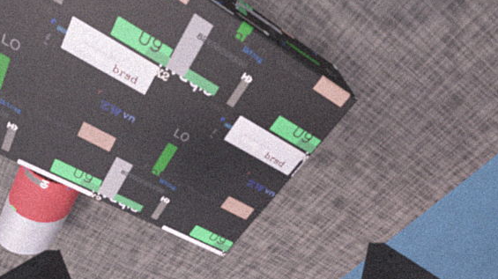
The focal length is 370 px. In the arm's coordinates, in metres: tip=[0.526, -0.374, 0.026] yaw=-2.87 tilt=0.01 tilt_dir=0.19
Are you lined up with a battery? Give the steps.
Battery: pixel (33, 212)
Going straight down, the gripper lands at: (225, 164)
Error right in the picture ≈ -0.106 m
Error up in the picture ≈ -0.038 m
Picture right, in the arm's axes = (cos(yaw), sin(yaw)) = (cos(-2.87), sin(-2.87)) = (-0.963, -0.268)
Picture up, in the arm's axes = (-sin(yaw), cos(yaw)) = (0.268, -0.963)
Move = error right × picture right + error up × picture up = -0.106 × (-0.963, -0.268) + (-0.038) × (0.268, -0.963) = (0.092, 0.065) m
Goal = tip + move = (0.526, -0.374) + (0.092, 0.065) = (0.618, -0.309) m
Distance to move = √(0.092² + 0.065²) = 0.113 m
Lined up (within 0.02 m)? 0.113 ≥ 0.02, so no
